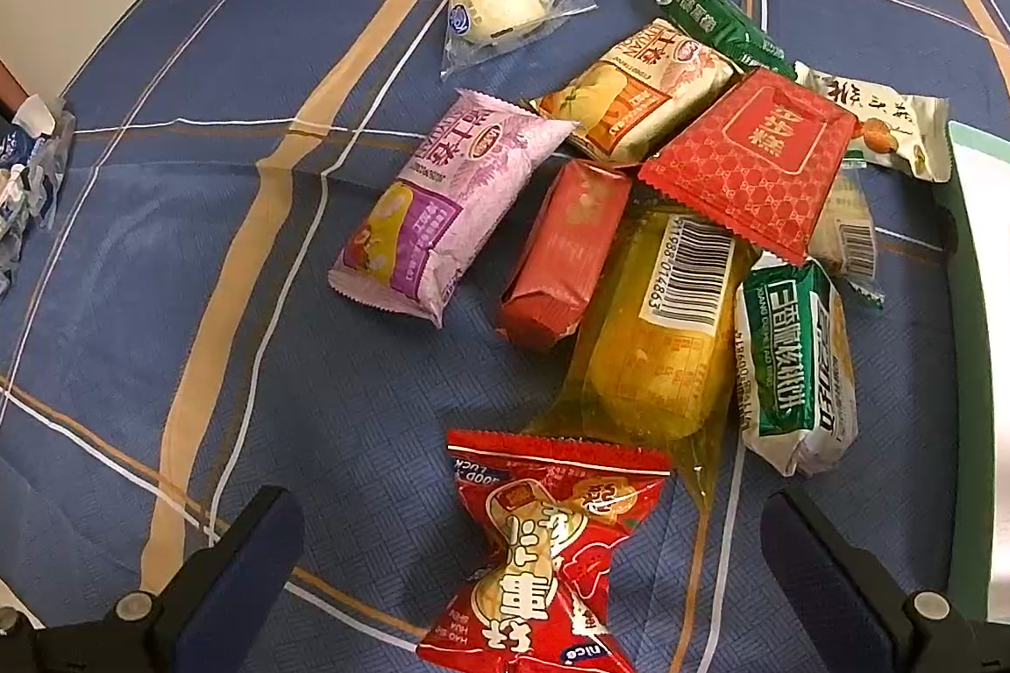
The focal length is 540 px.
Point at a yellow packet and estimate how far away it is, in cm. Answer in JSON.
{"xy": [651, 377], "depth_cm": 15.3}
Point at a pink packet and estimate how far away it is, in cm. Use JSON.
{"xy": [408, 258], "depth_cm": 18.8}
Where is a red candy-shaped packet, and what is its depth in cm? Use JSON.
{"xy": [554, 503], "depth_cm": 15.4}
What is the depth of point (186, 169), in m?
0.27
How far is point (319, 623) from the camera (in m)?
0.17
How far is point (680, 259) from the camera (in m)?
0.17
